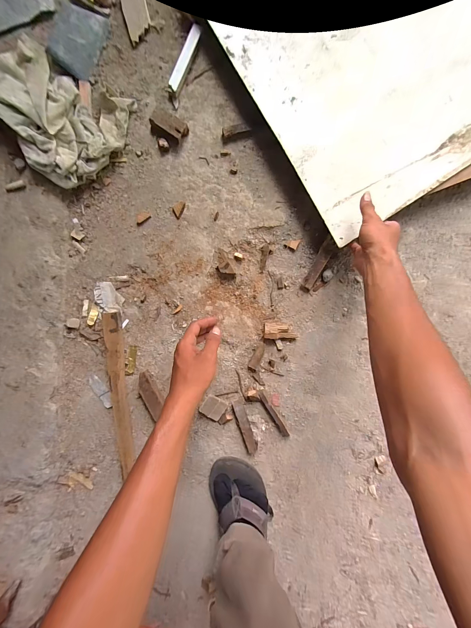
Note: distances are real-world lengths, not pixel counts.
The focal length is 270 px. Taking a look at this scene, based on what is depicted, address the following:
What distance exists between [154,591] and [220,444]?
0.381 metres

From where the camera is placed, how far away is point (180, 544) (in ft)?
1.968

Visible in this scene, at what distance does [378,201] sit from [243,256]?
0.851 feet

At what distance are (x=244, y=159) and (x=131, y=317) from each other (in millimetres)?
375

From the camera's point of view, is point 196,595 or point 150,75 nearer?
point 150,75

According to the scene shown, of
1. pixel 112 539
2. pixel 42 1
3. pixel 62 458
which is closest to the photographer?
pixel 112 539

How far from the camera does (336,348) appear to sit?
56.1 centimetres

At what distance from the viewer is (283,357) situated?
1.826ft

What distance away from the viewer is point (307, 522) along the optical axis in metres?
0.605

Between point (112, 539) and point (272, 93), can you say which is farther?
point (272, 93)

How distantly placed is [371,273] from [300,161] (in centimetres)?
24.1

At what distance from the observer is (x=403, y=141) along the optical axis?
0.472 m

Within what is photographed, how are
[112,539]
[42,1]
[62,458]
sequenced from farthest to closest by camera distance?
[62,458] → [42,1] → [112,539]

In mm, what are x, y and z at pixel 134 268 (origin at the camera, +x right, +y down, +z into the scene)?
(-195, -87, 522)

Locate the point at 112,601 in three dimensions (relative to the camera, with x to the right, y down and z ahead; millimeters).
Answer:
(-104, 242, 227)

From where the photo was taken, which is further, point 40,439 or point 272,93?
point 40,439

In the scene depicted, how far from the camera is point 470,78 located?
46.7cm

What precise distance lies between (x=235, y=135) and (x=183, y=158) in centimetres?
10.6

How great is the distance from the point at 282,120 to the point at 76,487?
2.710 feet

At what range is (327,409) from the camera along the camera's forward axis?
0.573m

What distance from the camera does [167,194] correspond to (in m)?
0.508

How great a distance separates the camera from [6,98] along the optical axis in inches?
16.20

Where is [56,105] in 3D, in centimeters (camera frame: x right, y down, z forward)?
(-29.1, -33.9, 43.8)
